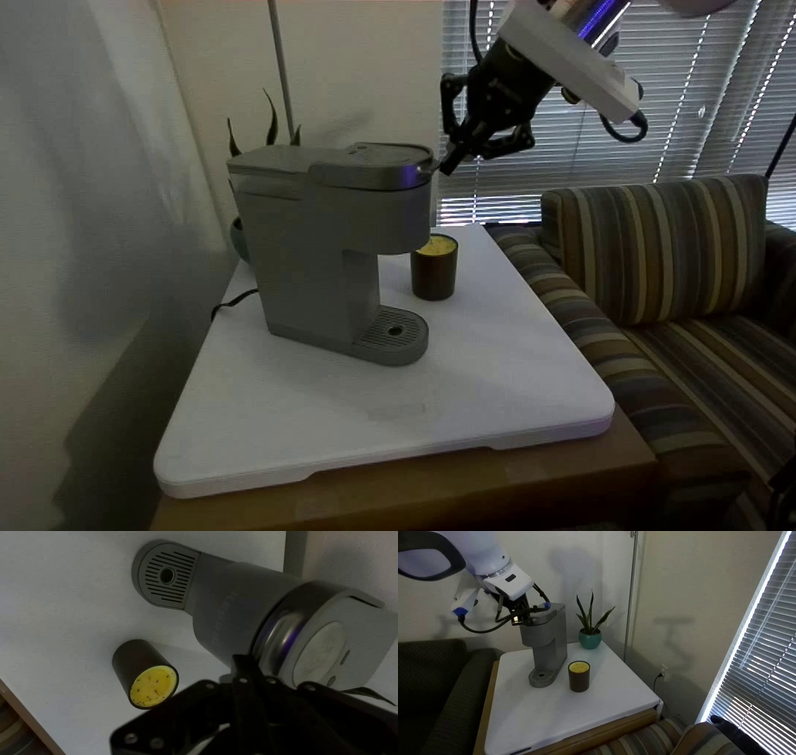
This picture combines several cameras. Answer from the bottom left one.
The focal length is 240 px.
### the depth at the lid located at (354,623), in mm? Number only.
237

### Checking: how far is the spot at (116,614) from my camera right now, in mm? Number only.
422

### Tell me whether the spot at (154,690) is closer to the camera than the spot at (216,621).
No

